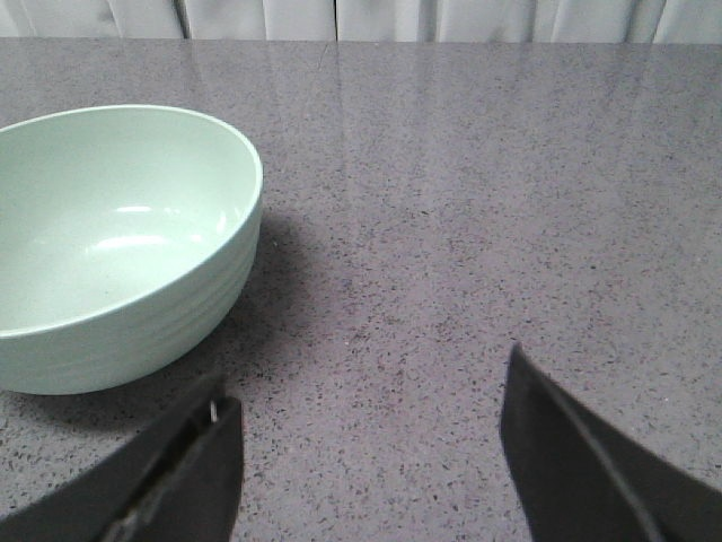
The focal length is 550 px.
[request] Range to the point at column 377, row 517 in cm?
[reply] It's about 25.4 centimetres away.
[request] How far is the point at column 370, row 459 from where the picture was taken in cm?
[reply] I'd say 27.5 centimetres.
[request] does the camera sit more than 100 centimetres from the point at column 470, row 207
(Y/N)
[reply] N
